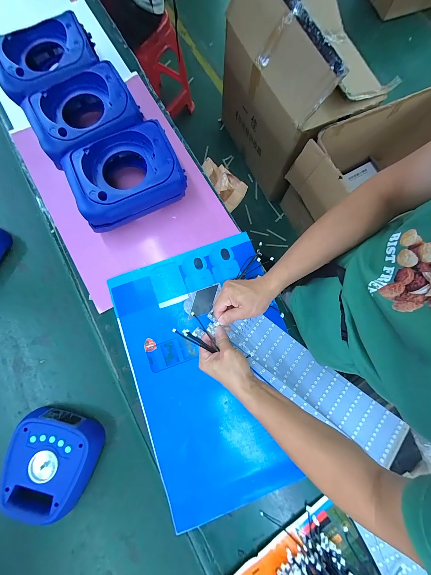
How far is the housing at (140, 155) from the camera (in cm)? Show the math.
Edge pixels: (74, 198), (176, 154)
Real size ≈ 24.2 cm
Apparent size = √((176 − 74)² + (198 − 154)²) = 111 px
Focal length ≈ 220 px
Depth = focal length × real size / apparent size = 220 × 24.2 / 111 = 48.0 cm
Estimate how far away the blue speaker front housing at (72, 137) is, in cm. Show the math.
Edge pixels: (37, 137), (125, 84)
Real size ≈ 23.5 cm
Apparent size = √((125 − 37)² + (137 − 84)²) = 103 px
Depth = focal length × real size / apparent size = 220 × 23.5 / 103 = 50.2 cm
